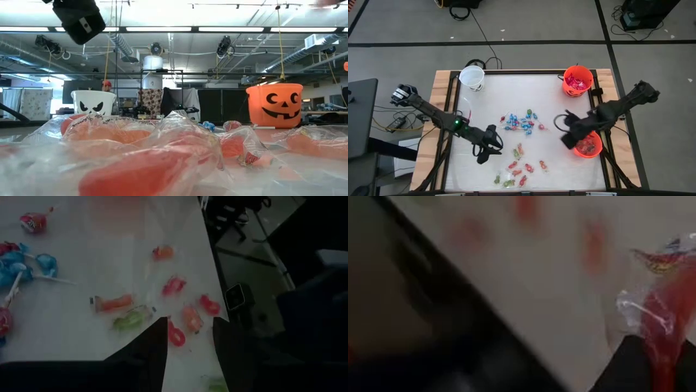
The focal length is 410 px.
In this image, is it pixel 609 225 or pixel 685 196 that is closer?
pixel 685 196

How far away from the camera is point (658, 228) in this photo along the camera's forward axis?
0.297m

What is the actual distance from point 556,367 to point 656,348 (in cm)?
30.4

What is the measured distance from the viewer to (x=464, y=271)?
0.432m

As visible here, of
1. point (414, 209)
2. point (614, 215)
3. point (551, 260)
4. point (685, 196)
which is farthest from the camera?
point (414, 209)

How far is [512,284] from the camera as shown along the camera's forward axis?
40.0 centimetres

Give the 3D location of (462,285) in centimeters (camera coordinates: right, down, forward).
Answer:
(-5.5, -0.8, 43.2)

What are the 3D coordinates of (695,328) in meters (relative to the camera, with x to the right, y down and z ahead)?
(0.132, 0.028, 0.298)

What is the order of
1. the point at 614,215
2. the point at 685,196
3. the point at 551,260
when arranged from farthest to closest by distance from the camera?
the point at 551,260
the point at 614,215
the point at 685,196

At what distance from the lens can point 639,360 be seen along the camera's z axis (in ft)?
0.277

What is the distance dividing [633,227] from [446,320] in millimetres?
209

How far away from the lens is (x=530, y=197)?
0.364 m

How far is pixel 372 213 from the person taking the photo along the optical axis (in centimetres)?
51.5

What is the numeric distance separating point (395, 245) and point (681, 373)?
43.3 centimetres

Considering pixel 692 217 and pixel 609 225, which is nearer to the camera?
pixel 692 217

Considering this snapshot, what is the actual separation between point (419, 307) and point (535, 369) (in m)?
0.122

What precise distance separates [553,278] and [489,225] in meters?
0.081

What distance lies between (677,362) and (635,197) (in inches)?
9.58

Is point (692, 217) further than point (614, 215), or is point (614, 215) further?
point (614, 215)

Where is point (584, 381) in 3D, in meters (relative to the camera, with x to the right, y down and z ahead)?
(0.058, 0.079, 0.375)

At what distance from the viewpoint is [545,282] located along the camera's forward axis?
375mm

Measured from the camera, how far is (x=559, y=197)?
0.345 m

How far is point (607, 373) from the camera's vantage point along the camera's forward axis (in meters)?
0.079
